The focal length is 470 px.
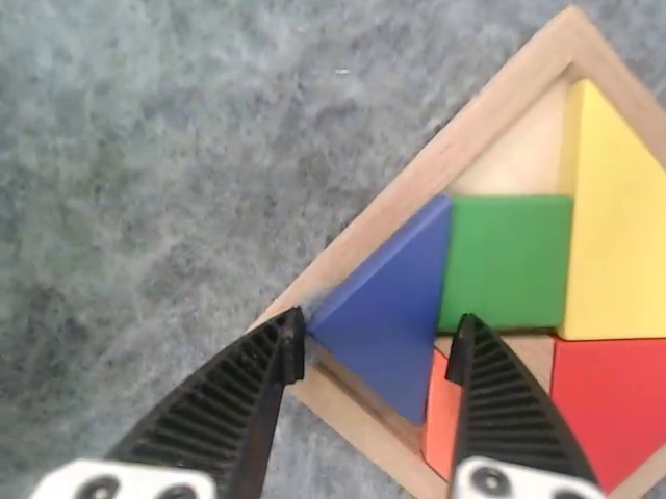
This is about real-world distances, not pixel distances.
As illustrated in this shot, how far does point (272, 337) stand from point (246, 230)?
0.03 m

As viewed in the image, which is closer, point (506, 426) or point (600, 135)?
point (506, 426)

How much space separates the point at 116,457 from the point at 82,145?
0.279ft

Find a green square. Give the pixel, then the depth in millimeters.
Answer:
(506, 260), 132 millimeters

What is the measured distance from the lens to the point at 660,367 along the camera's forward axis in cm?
13.9

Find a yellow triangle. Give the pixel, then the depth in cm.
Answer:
[619,228], 13.2 cm

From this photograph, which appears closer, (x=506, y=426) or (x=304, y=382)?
(x=506, y=426)

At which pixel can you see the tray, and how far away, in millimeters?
[437,164], 131 millimeters

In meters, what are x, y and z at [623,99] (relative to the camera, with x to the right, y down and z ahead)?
(0.080, -0.039, 0.128)

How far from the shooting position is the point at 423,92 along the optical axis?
0.13 metres

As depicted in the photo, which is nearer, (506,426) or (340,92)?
(506,426)

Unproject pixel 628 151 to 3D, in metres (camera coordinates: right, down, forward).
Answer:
(0.081, -0.025, 0.129)

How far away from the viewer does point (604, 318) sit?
0.446ft

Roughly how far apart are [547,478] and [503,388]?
23 mm

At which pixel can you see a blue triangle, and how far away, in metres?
(391,301), 0.130 metres

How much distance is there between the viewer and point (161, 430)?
0.08 metres

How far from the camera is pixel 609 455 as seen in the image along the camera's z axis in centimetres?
14.2

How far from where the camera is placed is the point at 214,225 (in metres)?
0.13

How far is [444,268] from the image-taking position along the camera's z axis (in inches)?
5.17

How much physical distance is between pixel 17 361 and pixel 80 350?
0.059 ft

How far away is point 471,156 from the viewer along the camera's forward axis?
0.429ft
